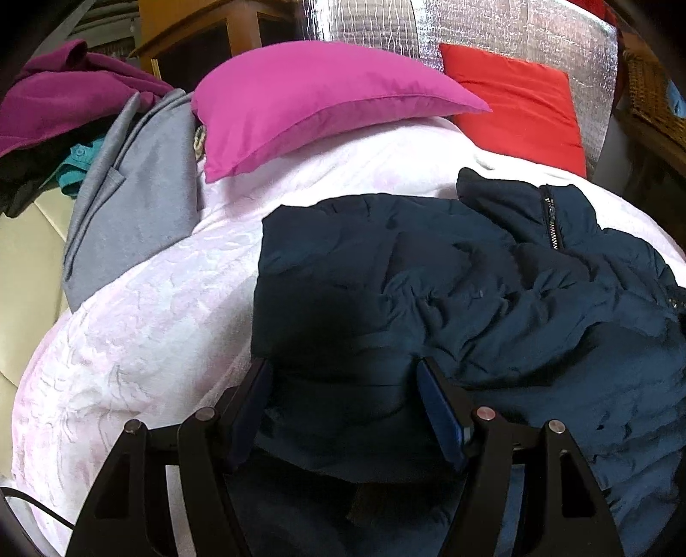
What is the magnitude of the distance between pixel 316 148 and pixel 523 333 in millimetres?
337

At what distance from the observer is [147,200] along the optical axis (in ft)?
0.943

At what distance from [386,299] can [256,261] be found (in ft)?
0.494

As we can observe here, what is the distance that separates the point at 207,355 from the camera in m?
0.164

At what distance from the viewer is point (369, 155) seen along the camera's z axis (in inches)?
12.62

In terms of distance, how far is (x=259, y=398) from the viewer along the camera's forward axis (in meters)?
0.095

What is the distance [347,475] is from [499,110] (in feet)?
2.337

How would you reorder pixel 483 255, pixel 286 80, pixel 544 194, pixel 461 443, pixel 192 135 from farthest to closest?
pixel 192 135 → pixel 286 80 → pixel 544 194 → pixel 483 255 → pixel 461 443

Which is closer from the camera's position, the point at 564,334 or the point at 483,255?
the point at 564,334

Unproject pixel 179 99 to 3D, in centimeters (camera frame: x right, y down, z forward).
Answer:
(-31.7, -37.7, 32.9)

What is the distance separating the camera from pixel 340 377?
0.112 meters

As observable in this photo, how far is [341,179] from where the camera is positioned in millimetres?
330

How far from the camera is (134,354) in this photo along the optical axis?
0.183 m

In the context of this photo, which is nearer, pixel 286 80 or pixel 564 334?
pixel 564 334

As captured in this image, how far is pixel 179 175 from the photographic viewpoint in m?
0.308

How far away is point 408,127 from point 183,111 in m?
0.392

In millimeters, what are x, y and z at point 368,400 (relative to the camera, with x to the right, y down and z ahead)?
(11, 45, 103)

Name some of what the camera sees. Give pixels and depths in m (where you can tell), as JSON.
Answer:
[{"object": "red pillow", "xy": [519, 106], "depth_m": 0.407}, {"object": "dark blue padded jacket", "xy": [449, 279], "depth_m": 0.139}, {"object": "silver foil panel", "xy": [493, 39]}, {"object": "grey garment", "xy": [140, 189], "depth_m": 0.285}, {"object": "magenta pillow", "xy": [317, 106], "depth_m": 0.223}, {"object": "pale pink textured bedspread", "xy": [140, 325], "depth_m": 0.207}]
